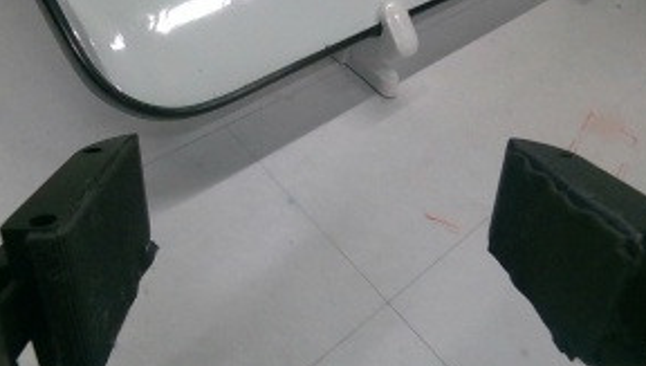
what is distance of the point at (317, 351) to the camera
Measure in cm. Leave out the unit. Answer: 14.7
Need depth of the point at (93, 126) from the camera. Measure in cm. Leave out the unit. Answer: 18.0
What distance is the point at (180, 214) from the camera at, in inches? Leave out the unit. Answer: 6.5
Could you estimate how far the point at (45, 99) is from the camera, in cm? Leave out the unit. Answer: 18.3
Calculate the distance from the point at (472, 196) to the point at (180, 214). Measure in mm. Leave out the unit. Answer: 114
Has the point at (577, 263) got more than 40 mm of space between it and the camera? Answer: Yes.
